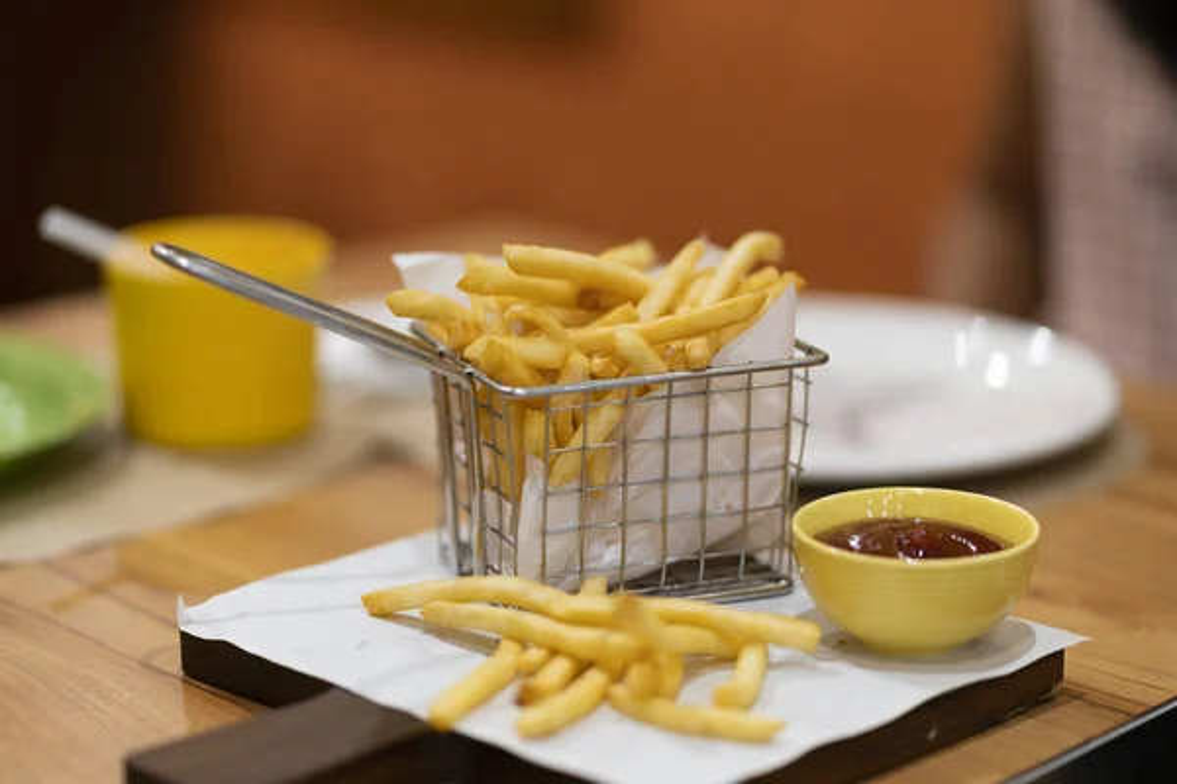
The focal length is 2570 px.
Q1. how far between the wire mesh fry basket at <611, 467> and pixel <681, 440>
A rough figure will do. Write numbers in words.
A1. Twenty-four millimetres

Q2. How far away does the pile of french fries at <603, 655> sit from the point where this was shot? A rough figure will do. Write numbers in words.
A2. Six hundred seventy millimetres

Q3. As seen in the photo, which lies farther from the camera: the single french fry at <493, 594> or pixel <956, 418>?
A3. Pixel <956, 418>

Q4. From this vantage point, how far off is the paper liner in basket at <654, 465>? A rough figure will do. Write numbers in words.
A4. Seven hundred fifty-six millimetres

